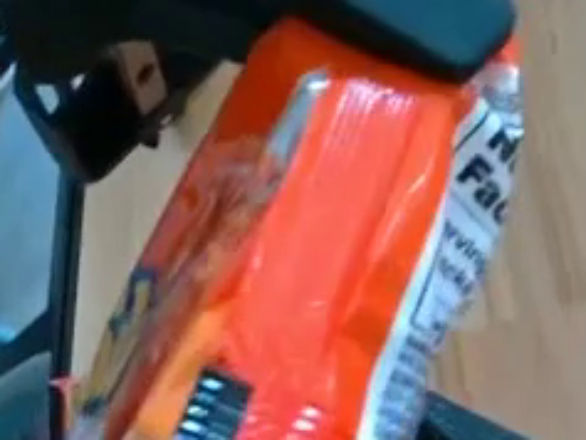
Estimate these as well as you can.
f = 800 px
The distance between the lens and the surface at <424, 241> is 9 centimetres.
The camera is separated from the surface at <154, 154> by 41 centimetres.
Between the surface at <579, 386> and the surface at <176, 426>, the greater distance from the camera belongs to the surface at <579, 386>.
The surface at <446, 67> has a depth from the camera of 10 centimetres.
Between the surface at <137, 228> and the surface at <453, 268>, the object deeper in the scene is the surface at <137, 228>.
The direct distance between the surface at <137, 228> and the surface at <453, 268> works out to 33 centimetres.
